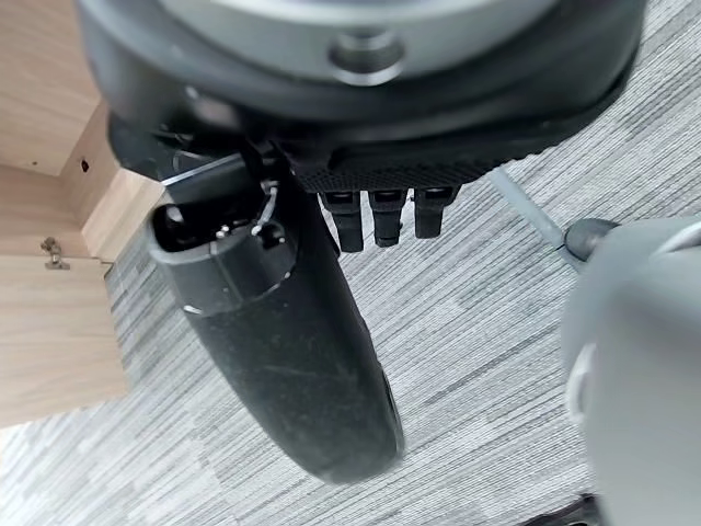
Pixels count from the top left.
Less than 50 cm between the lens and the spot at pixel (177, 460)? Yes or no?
No.
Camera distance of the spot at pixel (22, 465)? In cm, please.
120.9 cm.
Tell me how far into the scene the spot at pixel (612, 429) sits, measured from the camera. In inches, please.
6.2 in.
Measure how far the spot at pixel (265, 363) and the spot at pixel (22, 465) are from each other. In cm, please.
178.7 cm.
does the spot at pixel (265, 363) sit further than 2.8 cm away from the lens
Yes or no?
Yes.
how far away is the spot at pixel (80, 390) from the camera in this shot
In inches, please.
33.2 in.
